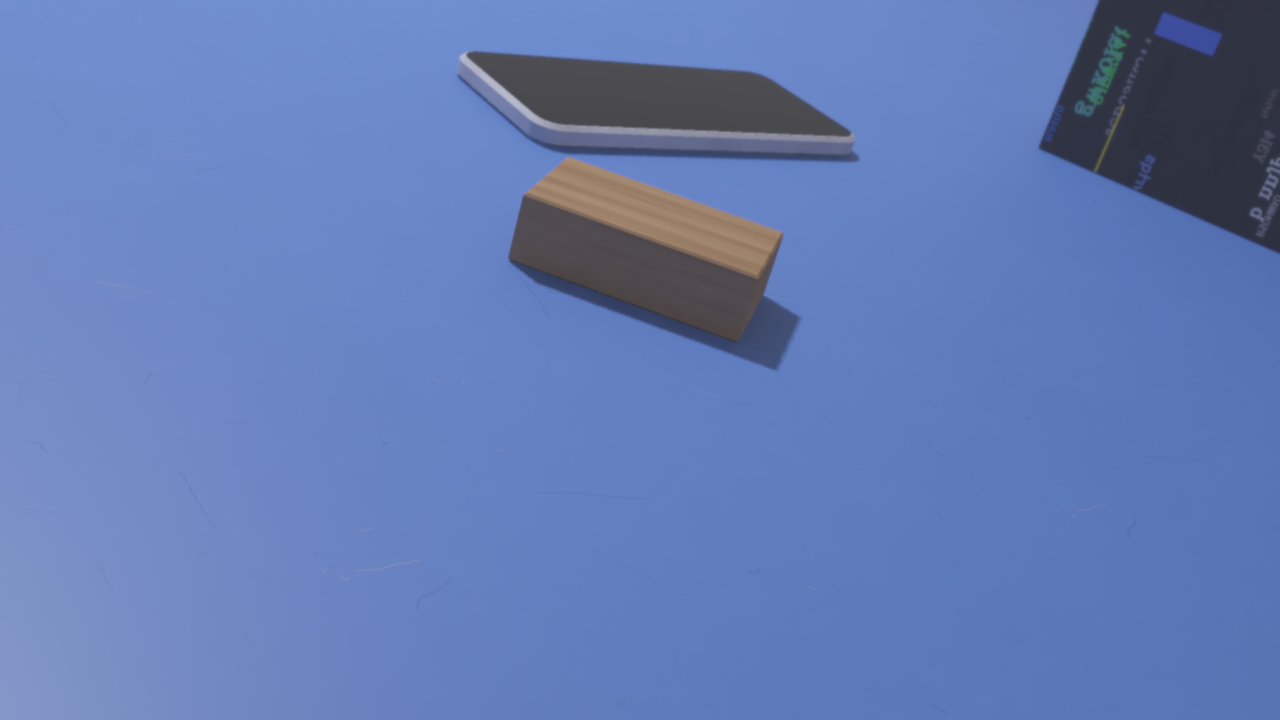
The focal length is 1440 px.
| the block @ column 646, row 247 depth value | 387 millimetres. |
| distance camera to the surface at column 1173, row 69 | 611 millimetres. |
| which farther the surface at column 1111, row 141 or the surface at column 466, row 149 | The surface at column 1111, row 141. |
